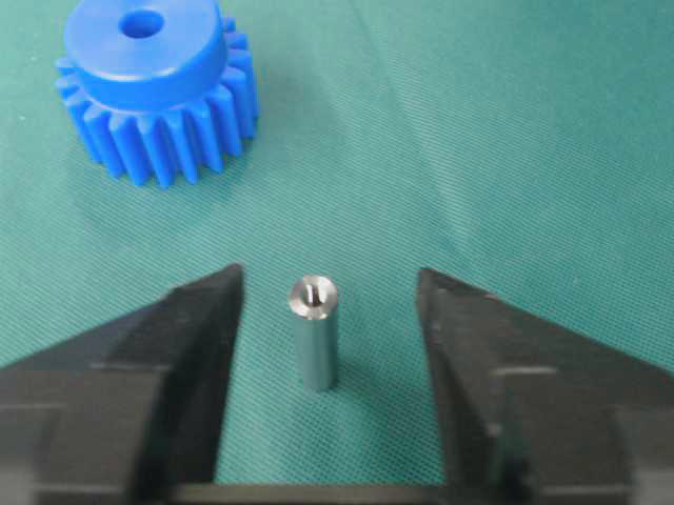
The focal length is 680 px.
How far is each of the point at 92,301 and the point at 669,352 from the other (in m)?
0.175

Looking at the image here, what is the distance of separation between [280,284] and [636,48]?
0.558ft

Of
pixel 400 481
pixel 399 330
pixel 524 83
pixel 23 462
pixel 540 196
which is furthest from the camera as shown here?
pixel 524 83

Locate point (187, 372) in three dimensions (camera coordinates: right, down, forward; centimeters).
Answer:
(-2.4, 1.8, 11.2)

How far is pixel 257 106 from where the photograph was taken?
246 millimetres

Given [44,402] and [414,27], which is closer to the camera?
[44,402]

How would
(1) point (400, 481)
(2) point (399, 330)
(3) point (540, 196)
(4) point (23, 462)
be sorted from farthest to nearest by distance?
(3) point (540, 196) > (2) point (399, 330) > (1) point (400, 481) > (4) point (23, 462)

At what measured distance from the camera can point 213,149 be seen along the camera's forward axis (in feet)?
0.748

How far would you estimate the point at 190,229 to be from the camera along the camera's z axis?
0.743 ft

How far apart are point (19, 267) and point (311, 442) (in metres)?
0.110

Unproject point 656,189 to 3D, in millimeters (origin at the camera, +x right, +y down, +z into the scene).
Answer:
(110, -25, 232)

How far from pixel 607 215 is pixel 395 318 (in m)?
0.081

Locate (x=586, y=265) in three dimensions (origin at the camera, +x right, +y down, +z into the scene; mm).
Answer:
(80, 1, 217)

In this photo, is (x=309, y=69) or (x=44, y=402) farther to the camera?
(x=309, y=69)

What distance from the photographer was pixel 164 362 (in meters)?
0.100

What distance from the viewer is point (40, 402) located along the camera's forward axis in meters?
0.084

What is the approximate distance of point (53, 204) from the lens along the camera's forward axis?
232 mm

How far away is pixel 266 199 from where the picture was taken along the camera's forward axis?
0.232m

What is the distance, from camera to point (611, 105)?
25.1 cm

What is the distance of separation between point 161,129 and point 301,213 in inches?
2.05

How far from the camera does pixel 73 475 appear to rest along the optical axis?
3.07 inches

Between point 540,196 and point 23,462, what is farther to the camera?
point 540,196

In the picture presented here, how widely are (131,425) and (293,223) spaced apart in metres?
0.145
